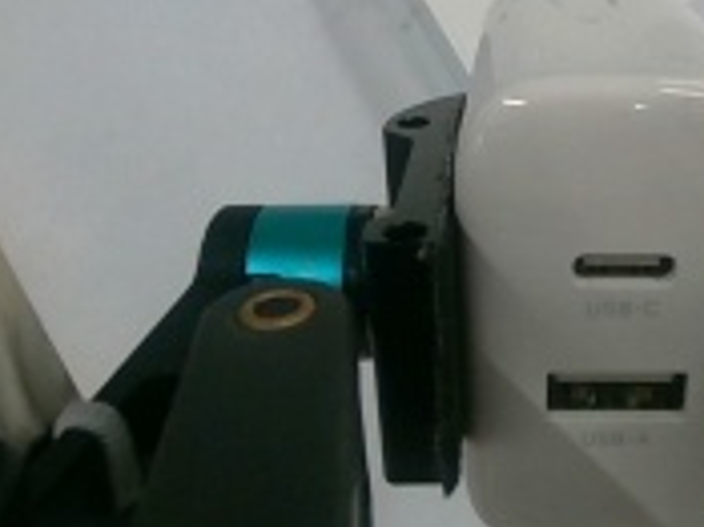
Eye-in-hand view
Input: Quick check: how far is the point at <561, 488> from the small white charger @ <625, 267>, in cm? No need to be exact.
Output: Approx. 3 cm.
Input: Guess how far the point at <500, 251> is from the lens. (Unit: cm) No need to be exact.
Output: Approx. 9 cm.
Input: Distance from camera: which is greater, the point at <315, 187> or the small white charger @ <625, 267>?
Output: The point at <315, 187>.
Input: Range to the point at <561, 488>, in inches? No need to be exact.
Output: Approx. 4 in.
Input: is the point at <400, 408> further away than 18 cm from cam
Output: No.
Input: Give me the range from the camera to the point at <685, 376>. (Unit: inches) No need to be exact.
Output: Approx. 4 in.
